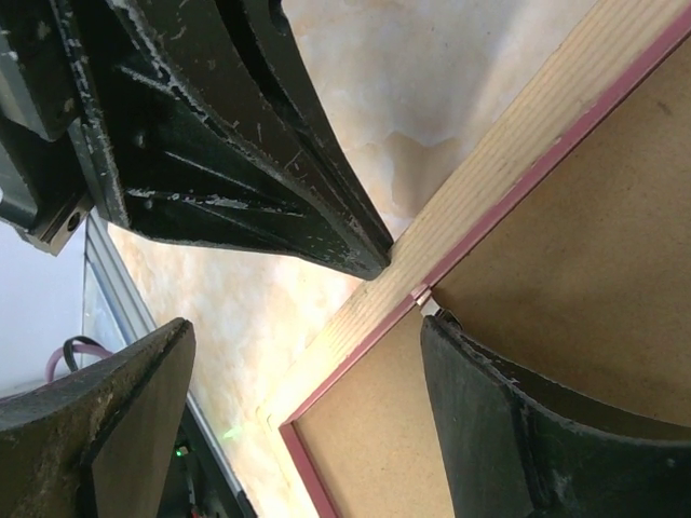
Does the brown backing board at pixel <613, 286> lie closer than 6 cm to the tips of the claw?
No
